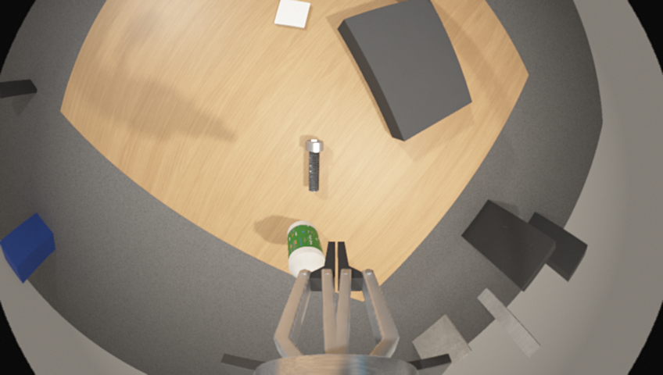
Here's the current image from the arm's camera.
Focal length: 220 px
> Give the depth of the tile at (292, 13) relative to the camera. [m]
0.279 meters
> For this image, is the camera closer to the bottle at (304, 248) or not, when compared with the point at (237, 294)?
yes
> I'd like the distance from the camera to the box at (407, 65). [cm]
30.7 centimeters
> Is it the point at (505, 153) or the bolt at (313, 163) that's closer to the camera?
the bolt at (313, 163)
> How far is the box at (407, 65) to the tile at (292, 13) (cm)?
21.3 centimeters
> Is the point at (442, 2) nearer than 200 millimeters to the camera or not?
no
